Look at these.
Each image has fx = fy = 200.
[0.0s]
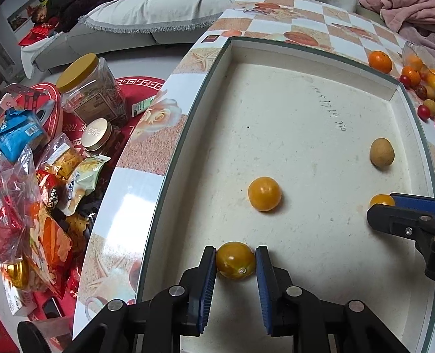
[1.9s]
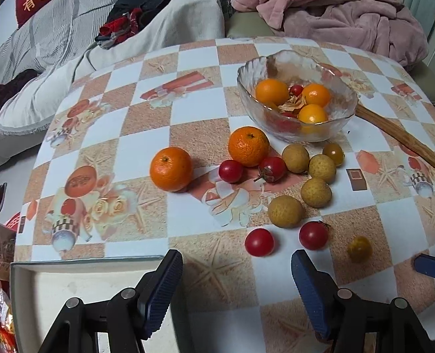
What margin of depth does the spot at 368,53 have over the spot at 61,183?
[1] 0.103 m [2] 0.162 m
[1]
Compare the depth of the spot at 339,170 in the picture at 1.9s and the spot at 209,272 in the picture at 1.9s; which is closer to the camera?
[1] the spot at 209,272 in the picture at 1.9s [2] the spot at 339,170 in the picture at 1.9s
[1]
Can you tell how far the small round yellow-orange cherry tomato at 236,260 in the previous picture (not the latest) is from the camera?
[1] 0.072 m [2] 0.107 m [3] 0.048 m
[2]
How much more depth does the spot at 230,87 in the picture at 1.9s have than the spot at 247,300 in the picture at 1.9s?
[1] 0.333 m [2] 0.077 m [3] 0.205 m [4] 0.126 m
[4]
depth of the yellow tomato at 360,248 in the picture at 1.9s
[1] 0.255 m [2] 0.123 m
[2]
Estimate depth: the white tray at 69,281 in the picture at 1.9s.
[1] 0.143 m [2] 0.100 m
[1]
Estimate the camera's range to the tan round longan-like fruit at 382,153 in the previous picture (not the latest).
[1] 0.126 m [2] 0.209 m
[1]
